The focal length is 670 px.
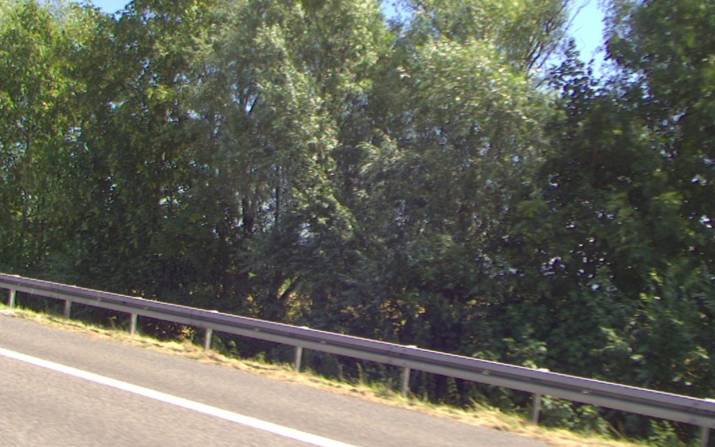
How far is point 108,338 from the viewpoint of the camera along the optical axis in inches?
475

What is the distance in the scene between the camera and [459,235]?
13.7 meters

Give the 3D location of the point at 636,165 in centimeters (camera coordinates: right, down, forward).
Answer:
(498, -98, 1229)

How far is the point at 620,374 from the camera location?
11.5m

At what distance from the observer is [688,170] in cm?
1237

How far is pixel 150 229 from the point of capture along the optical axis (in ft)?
56.4

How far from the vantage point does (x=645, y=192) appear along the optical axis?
42.0ft

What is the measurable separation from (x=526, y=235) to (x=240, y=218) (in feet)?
26.3

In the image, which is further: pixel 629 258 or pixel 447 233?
pixel 447 233

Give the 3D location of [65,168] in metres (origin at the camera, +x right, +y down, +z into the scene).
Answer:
(-8.43, -1.53, 19.10)

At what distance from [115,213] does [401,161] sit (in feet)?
27.4

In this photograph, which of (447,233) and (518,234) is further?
(447,233)

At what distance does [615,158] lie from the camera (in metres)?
13.4

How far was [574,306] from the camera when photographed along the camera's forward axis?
12.6 meters

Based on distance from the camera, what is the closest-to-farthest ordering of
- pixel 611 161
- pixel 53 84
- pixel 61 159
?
pixel 611 161 → pixel 61 159 → pixel 53 84

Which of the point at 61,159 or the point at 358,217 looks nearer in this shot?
the point at 358,217

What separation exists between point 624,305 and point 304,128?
7055 millimetres

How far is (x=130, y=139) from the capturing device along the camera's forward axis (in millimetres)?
16660

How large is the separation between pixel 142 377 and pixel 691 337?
840 cm

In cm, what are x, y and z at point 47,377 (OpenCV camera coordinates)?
(-369, 176, 769)

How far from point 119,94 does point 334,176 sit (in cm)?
783

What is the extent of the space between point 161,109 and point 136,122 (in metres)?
0.83

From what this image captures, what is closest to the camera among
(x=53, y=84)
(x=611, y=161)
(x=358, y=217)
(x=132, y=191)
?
(x=611, y=161)
